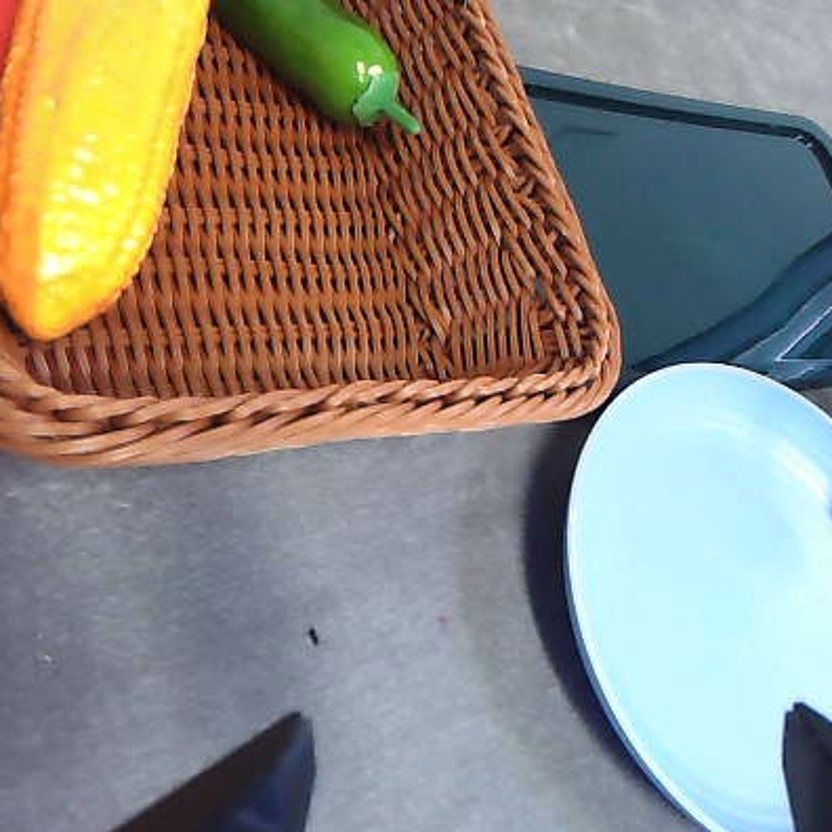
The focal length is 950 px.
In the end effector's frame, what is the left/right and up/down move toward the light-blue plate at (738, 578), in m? Right 0.075 meters, down 0.094 meters.
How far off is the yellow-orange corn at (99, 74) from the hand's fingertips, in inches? Approximately 8.8 inches.
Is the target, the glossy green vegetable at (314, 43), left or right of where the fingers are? Left.
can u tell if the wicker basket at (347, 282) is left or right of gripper Left.
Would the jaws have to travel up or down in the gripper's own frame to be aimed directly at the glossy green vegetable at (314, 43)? Up.
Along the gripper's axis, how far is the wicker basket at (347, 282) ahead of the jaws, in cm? Approximately 23.1 centimeters.
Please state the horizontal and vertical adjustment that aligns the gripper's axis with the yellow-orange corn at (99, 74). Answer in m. Left 0.119 meters, up 0.089 meters.
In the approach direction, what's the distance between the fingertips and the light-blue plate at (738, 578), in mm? Approximately 250 millimeters.
